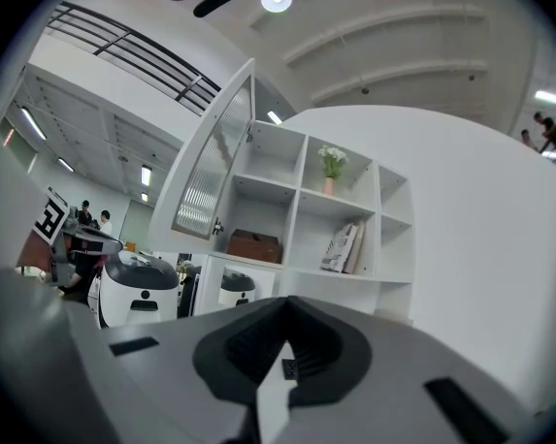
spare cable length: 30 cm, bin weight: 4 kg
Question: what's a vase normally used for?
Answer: Holding flowers

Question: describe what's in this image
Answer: A fisheye view from a gripper facing a white shelf unit with an open glass-paned door, in a large indoor space with a few people and white machines to the left.

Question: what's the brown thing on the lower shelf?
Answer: A box or case

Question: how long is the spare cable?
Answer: 30 cm

Question: whats closer to the camera the spot at pixel (289, 125) or the door at (214, 157)
Answer: the door at (214, 157)

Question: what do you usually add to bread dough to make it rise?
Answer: Yeast

